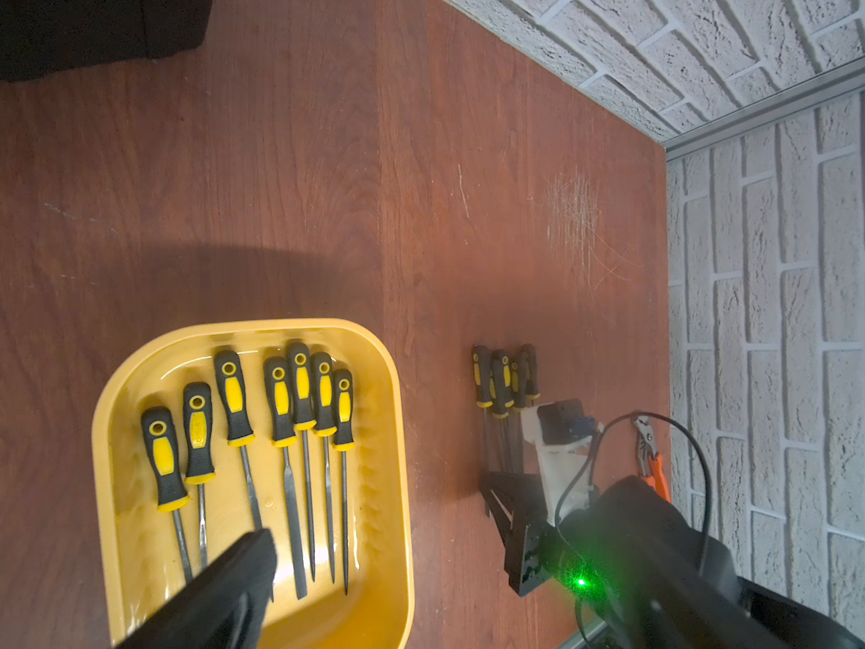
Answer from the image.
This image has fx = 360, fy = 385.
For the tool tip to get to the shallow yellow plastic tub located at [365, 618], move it six centimetres to the left, twenty-three centimetres down and ten centimetres forward.
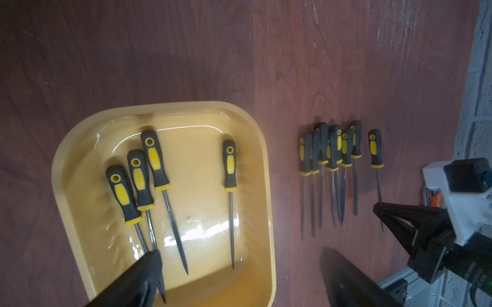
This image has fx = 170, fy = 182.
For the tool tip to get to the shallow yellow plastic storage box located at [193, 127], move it six centimetres to the left, three centimetres up and thirteen centimetres forward.
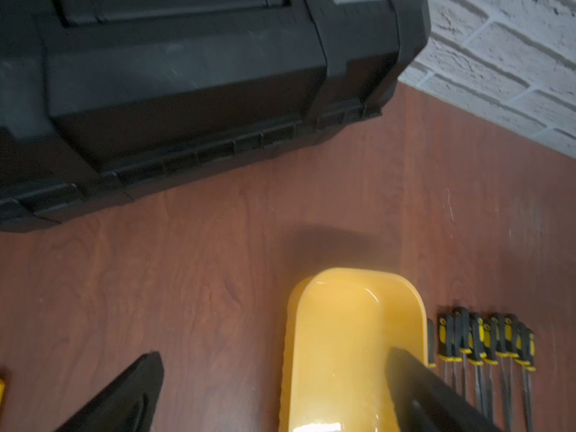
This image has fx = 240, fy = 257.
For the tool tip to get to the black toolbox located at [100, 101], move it nine centimetres to the left, eight centimetres up and eight centimetres forward.
